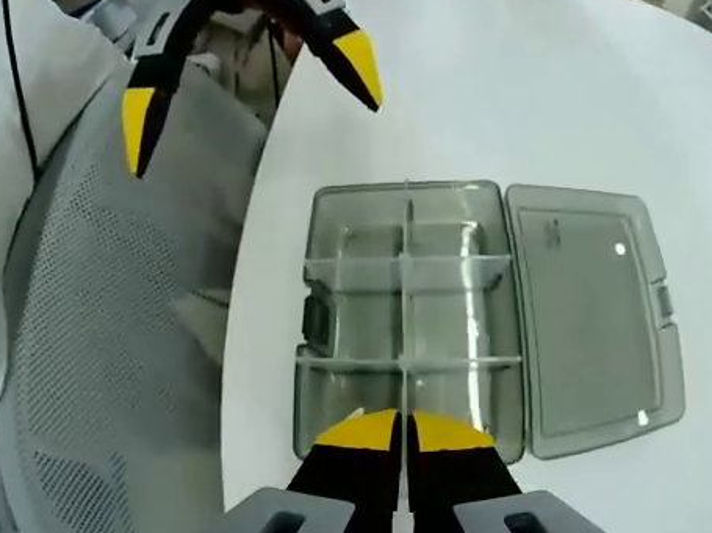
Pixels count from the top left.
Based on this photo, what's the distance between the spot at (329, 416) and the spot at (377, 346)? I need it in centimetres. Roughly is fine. Straight line: 6 centimetres.
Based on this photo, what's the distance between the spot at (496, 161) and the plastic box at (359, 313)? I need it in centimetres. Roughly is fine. Straight line: 16 centimetres.
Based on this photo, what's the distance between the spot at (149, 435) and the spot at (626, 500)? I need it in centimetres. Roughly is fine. Straight line: 34 centimetres.
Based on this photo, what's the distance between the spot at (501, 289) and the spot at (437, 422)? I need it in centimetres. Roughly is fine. Straight line: 11 centimetres.
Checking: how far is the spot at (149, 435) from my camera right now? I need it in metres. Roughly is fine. The spot at (149, 435) sits about 0.18 metres away.
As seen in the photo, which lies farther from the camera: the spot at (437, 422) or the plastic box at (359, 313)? It's the plastic box at (359, 313).
